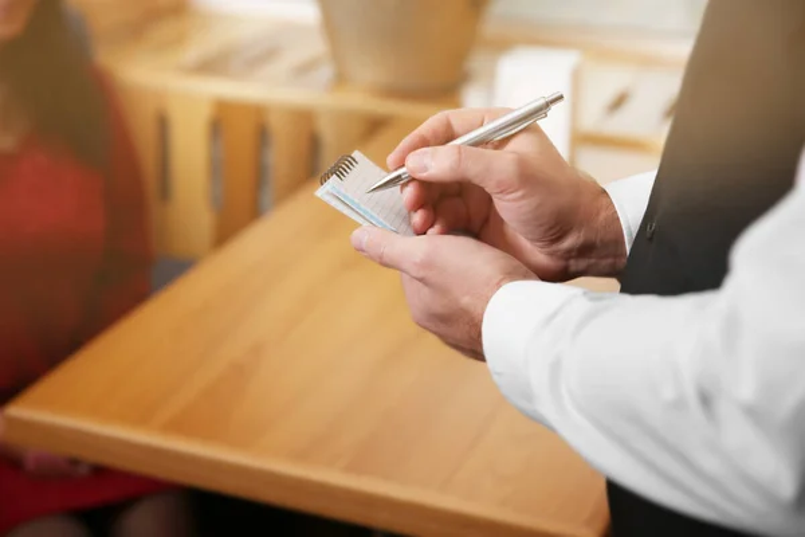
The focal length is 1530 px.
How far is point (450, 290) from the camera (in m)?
0.931
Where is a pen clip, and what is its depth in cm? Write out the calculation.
Location: (518, 128)
Edge pixels: (490, 140), (546, 114)
Span in pixels = √((546 - 490)² + (140 - 114)²) = 62 px
Physical span ≈ 4.0 cm
Distance from the camera = focal length × physical span / span in pixels = 1530 × 4.0 / 62 = 98.7 cm
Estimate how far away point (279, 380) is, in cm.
115.5
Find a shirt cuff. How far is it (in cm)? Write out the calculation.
Location: (518, 336)
Edge pixels: (509, 402), (530, 281)
Span in pixels = √((530 - 509)² + (402 - 281)²) = 123 px
Physical span ≈ 6.9 cm
Distance from the camera = focal length × physical span / span in pixels = 1530 × 6.9 / 123 = 85.8 cm
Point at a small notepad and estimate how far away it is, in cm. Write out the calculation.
Location: (357, 199)
Edge pixels: (330, 168), (412, 232)
Span in pixels = √((412 - 330)² + (232 - 168)²) = 104 px
Physical span ≈ 6.6 cm
Distance from the camera = focal length × physical span / span in pixels = 1530 × 6.6 / 104 = 97.1 cm
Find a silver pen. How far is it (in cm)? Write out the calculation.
Location: (486, 133)
Edge pixels: (366, 192), (564, 95)
Span in pixels = √((564 - 366)² + (192 - 95)²) = 220 px
Physical span ≈ 14.1 cm
Distance from the camera = focal length × physical span / span in pixels = 1530 × 14.1 / 220 = 98.1 cm
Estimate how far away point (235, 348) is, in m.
1.197
